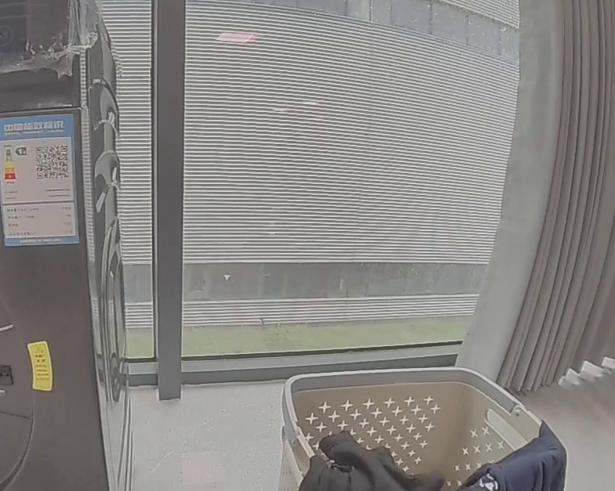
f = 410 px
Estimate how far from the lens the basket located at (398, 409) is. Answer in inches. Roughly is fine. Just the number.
27

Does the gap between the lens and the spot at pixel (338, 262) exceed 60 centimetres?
Yes

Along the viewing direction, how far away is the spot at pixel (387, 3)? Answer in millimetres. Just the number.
1166

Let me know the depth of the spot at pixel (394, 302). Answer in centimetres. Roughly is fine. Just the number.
145

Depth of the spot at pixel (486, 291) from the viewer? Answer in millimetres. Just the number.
1329

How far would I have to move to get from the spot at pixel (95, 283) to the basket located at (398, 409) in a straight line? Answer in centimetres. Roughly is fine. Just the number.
57

